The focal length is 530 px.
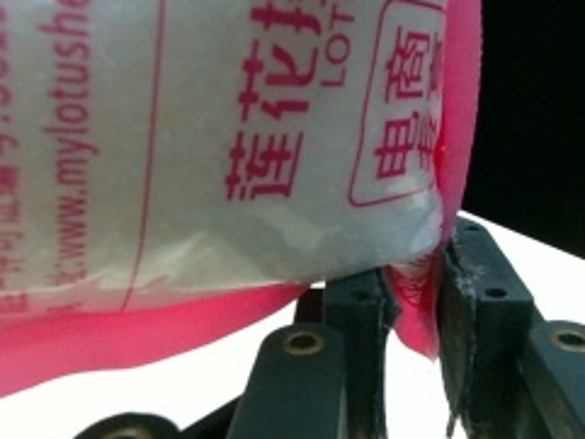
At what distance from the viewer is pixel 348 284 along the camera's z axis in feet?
0.268

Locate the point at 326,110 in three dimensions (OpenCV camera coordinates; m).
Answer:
(0.005, -0.014, 0.069)

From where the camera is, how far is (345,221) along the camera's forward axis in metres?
0.079

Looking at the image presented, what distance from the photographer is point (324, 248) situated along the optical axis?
80 mm

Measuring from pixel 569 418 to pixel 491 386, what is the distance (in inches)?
0.85

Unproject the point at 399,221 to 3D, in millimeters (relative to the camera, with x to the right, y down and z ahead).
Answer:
(17, 0, 81)

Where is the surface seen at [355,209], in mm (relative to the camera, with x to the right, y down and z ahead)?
(10, -1, 78)

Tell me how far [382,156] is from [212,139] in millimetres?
24

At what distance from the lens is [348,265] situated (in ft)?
0.272

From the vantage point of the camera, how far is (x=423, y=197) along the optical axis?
0.269ft

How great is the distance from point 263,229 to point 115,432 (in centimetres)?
3.1

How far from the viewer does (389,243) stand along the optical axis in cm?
8.3

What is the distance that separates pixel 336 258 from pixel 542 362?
0.033 meters

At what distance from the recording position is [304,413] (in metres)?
0.057

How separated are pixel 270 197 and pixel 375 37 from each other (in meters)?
0.025

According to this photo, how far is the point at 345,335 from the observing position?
77 mm

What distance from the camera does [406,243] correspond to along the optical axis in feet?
0.274
